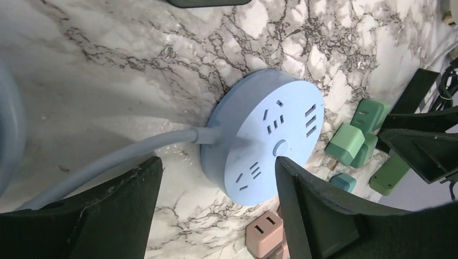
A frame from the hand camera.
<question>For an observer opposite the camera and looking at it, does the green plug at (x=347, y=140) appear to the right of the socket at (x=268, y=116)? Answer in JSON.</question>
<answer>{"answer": "no"}</answer>
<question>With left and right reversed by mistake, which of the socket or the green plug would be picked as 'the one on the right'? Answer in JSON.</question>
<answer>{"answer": "the socket"}</answer>
